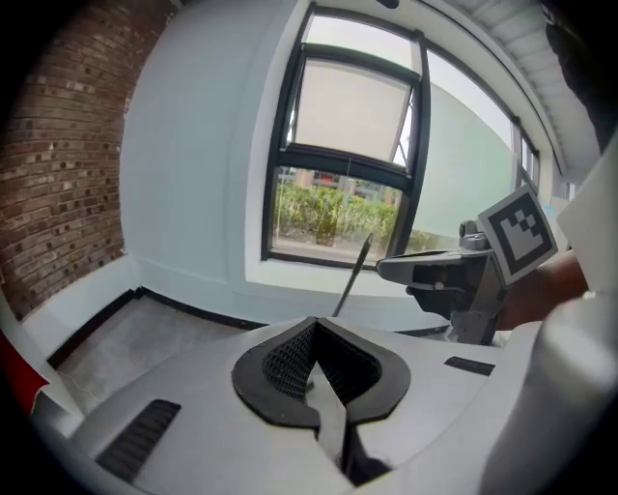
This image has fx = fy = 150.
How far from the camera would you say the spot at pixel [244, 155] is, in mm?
516 millimeters

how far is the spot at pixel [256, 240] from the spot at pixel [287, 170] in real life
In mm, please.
474 millimeters

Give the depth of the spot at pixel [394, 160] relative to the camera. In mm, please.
841 millimeters

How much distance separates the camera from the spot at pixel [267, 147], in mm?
692 millimeters

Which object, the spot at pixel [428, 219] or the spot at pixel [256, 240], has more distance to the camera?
The spot at pixel [428, 219]

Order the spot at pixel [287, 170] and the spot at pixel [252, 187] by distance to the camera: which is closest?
The spot at pixel [252, 187]

